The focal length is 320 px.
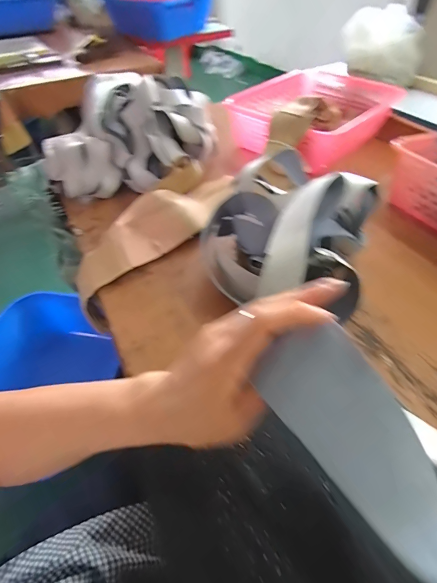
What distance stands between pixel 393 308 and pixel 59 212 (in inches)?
28.80

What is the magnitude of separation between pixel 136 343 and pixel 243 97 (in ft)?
2.407

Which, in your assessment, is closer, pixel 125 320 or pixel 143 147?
pixel 125 320

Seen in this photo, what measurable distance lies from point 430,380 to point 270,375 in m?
0.354

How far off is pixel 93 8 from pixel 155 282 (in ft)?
5.563

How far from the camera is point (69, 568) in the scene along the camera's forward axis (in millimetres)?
350

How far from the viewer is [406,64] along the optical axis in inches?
34.92

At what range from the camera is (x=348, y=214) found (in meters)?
0.510

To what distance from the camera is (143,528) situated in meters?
0.410

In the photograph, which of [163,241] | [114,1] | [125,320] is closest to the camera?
[125,320]

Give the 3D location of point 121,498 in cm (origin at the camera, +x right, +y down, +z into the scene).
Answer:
(-13.4, 28.7, 44.9)

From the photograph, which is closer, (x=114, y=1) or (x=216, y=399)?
(x=216, y=399)

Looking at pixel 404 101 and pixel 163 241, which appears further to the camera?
pixel 404 101

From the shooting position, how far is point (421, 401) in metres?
0.428

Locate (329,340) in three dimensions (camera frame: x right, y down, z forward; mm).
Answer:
(72, 31, 210)

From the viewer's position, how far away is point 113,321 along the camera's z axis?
50.7cm

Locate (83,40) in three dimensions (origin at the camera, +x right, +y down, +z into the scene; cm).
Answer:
(-58.2, -107.9, 134.4)

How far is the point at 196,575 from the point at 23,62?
1.743 m

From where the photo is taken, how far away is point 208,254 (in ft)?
1.914

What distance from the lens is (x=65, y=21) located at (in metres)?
1.800

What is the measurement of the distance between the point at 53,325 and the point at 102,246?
810mm

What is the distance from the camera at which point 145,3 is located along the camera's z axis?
4.390ft

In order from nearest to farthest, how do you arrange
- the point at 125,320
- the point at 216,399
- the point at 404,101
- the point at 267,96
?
the point at 216,399
the point at 125,320
the point at 404,101
the point at 267,96
